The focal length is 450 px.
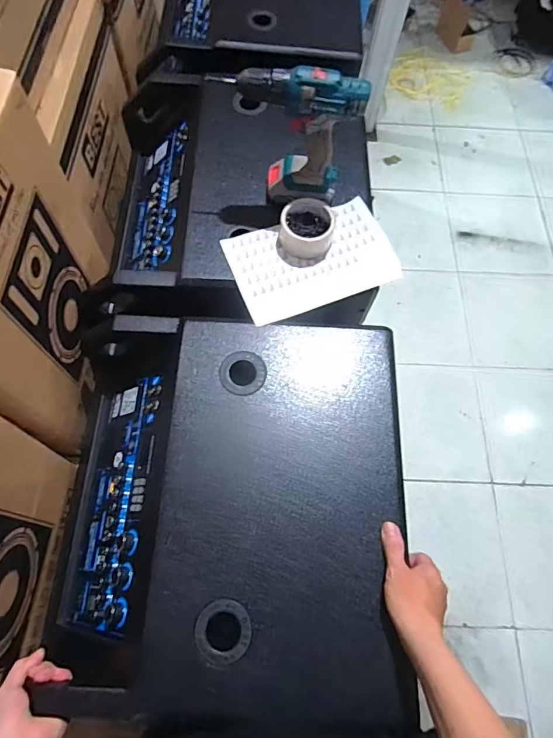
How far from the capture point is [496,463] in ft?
4.956

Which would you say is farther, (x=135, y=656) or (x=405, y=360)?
(x=405, y=360)

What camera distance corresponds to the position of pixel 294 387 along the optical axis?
668mm

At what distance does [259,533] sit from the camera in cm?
59.4

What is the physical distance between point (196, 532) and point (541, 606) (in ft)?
4.092

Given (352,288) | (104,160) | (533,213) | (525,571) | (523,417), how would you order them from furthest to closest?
(533,213) → (523,417) → (525,571) → (104,160) → (352,288)

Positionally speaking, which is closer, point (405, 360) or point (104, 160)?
point (104, 160)

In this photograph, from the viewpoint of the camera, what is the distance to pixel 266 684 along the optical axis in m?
0.531

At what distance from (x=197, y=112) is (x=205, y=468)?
0.681 meters

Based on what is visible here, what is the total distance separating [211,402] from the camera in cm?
65.2

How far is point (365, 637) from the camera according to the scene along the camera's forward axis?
1.810ft

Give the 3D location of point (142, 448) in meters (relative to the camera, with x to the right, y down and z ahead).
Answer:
(-0.206, 0.122, 0.700)

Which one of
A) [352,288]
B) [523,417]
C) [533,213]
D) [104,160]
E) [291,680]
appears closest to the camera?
[291,680]

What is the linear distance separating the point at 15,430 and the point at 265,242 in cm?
47.0

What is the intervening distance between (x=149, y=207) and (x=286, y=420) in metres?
0.560

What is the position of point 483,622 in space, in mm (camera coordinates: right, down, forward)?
(598, 733, 1351)

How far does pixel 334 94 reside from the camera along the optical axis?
0.611 metres

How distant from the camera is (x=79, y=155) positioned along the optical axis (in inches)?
36.21

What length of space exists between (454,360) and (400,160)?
936 mm

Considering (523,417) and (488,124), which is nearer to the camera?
(523,417)

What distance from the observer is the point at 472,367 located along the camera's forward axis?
1607mm

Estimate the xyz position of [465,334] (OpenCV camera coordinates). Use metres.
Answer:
(0.676, -0.127, 1.635)

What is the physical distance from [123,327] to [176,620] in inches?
16.30
